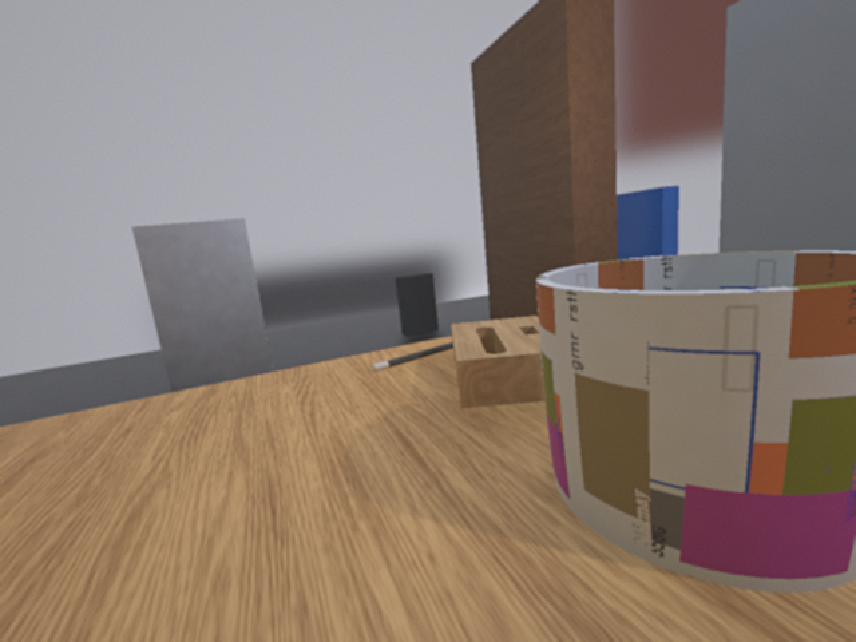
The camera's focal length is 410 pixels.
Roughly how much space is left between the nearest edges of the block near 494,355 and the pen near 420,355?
1.0 inches.

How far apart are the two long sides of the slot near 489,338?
0.6 inches.

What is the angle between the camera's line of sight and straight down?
79°.

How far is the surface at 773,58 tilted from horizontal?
90°.

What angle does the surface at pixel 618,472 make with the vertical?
3°.

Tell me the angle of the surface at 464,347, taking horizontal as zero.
0°.

